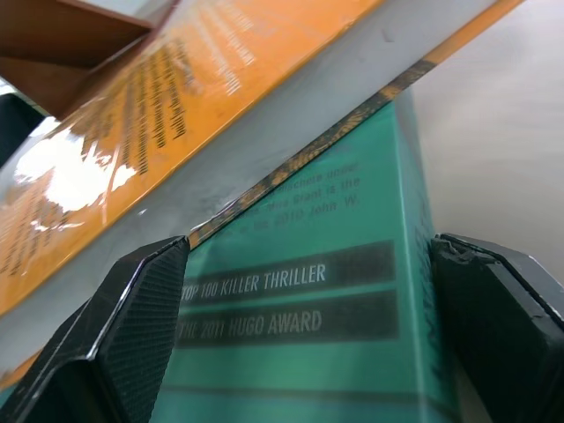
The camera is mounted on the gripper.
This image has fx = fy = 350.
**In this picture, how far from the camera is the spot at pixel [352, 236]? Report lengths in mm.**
82 mm

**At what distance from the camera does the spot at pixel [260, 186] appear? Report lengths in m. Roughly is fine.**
0.11 m

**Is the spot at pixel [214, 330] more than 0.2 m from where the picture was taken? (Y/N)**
N

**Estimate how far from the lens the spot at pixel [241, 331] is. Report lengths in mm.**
89 mm

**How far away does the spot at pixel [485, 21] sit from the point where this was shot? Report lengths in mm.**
94 mm

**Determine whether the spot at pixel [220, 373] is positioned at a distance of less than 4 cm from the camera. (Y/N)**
N

